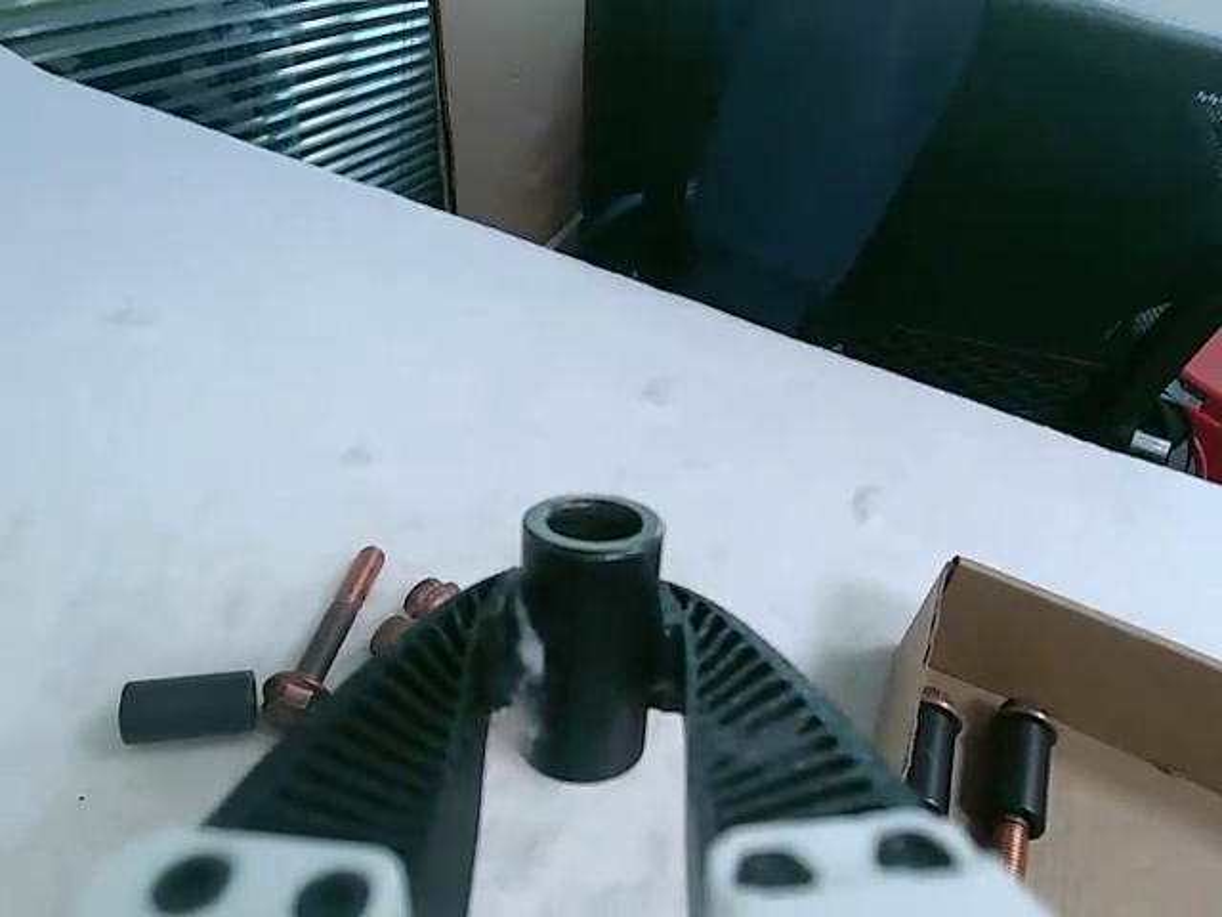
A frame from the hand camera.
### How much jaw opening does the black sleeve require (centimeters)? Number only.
1.8

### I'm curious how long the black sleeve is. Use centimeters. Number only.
4.3

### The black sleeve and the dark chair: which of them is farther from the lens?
dark chair

